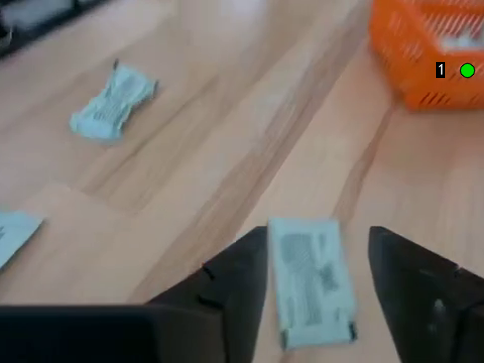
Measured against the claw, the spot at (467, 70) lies right.
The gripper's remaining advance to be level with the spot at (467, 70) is 0.119 metres.
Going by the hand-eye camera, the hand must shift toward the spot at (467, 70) up.
